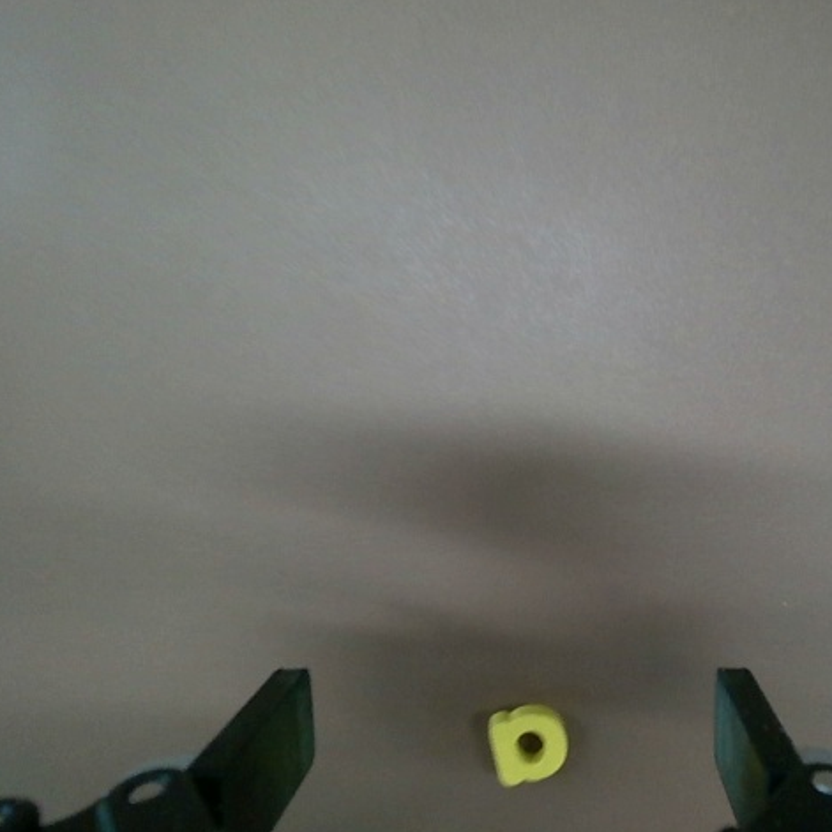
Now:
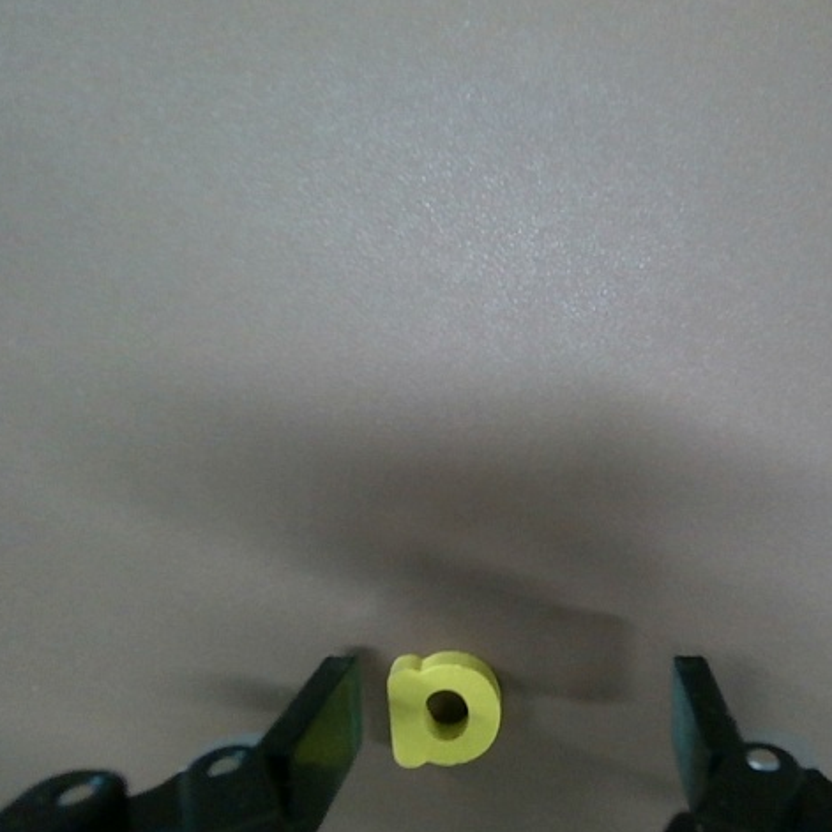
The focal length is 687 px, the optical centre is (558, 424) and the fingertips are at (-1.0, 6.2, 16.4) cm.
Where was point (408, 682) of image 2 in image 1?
[503, 730]
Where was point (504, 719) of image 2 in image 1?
[572, 741]
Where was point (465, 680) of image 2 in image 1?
[540, 723]
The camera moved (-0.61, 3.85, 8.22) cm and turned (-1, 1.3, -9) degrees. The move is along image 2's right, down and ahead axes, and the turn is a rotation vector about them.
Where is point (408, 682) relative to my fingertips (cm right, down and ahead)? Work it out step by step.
Same point in image 1: (503, 730)
Lens distortion: small
With the camera's turn undone = (503, 730) rotated by (1, -1.3, 9) degrees = (442, 703)
Parallax in x = 442 - 408 = 34 px
Pixels from centre = 442 - 558 = -116 px
Depth = (focal length × move right - pixels from centre × move ahead) / parallax = (687 × (-0.61) - (-116) × 8.22) / 34 = (-419.07 - (-953.52)) / 34 = 534.45 / 34 = 15.7 cm
Right of the camera = (x - centre x) × depth / focal length = (408 - 558) × 15.7 / 687 = -3.4 cm
Down from the camera = (y - centre y) × depth / focal length = (682 - 424) × 15.7 / 687 = 5.9 cm
From the fingertips = (right, down, depth) - fingertips = (-3.4, 5.9, 15.7) - (-1.0, 6.2, 16.4) = (-2.4, -0.3, -0.7) cm
Would closing now pinch that exact spot? maybe
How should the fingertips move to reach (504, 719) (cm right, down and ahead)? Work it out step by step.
Same point in image 1: (572, 741)
Lens distortion: small
With the camera's turn undone = (572, 741) rotated by (1, -1.3, 9) degrees = (508, 724)
Parallax in y = 724 - 719 = 5 px, too small to triangulate
Depth ≈ 16.6 cm
Right of the camera = (x - centre x) × depth / focal length = (504 - 558) × 16.6 / 687 = -1.3 cm
Down from the camera = (y - centre y) × depth / focal length = (719 - 424) × 16.6 / 687 = 7.1 cm
From the fingertips = (right, down, depth) - fingertips = (-1.3, 7.1, 16.6) - (-1.0, 6.2, 16.4) = (-0.3, 0.9, 0.2) cm
Would closing now pinch that exact spot? yes
